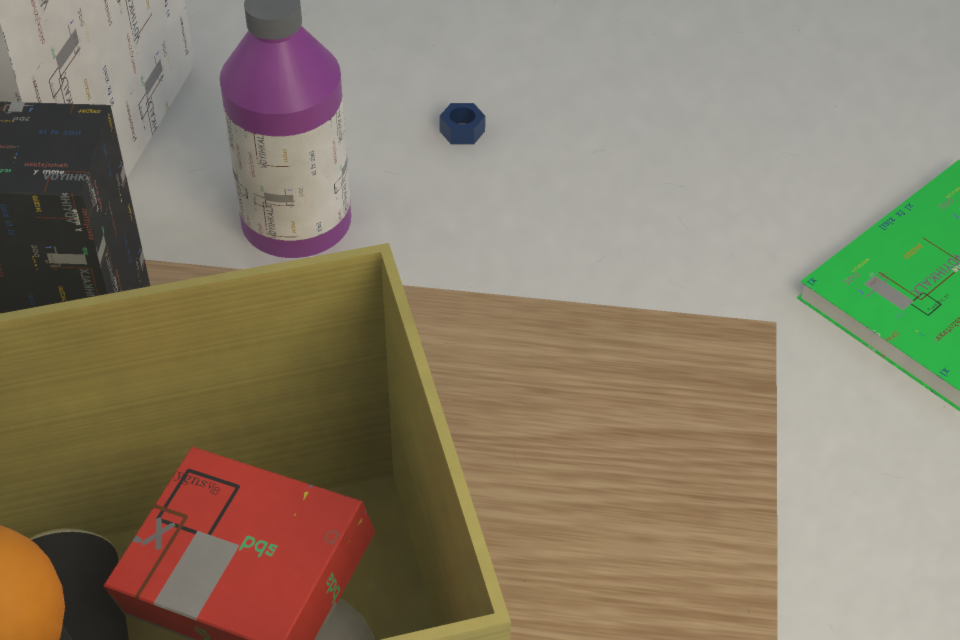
depth of the box at <240, 554> (centimetres) ... 64.6
distance camera to the bottle at <286, 134> (centimetres) ... 84.3
the nut at <459, 130> distance from viewpoint (centimetres) ... 97.5
distance from the nut at <459, 130> to the bottle at <286, 134> (centimetres) ... 16.3
the point at <458, 97> distance to camera (centimetres) ... 101.5
lens-to-point at <407, 216> distance (centimetres) ... 93.9
depth reading for the point at <757, 165> (centimetres) ... 97.3
the point at <757, 165> / the point at <50, 195> distance (centimetres) ... 46.3
